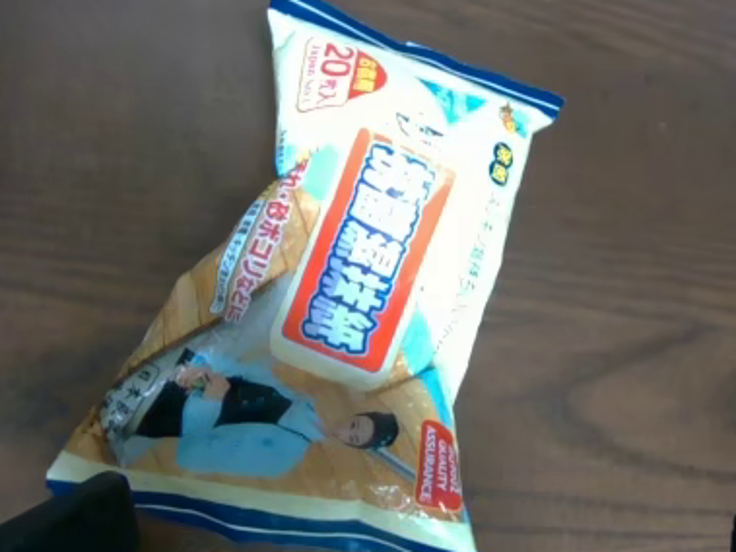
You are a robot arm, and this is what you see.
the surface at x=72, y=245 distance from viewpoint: 25.5 cm
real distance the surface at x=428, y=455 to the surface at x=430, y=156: 11.1 cm
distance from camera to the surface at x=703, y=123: 36.3 cm
